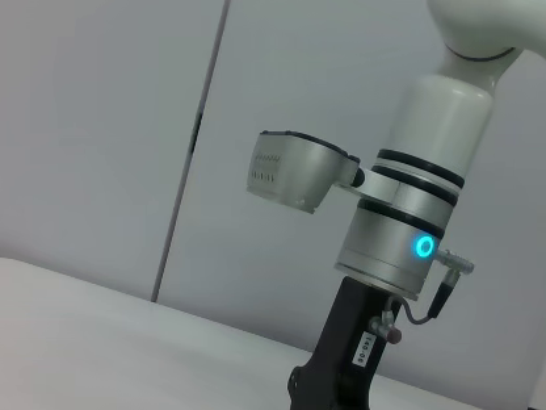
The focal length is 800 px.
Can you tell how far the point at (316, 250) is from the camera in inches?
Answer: 31.6 inches
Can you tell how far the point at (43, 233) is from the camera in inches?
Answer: 32.9 inches
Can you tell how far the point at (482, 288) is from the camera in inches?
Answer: 31.1 inches
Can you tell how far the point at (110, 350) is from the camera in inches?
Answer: 26.7 inches
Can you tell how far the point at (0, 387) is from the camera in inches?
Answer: 22.2 inches
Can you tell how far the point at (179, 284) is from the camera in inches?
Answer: 32.5 inches
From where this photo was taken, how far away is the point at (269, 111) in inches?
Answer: 31.0 inches
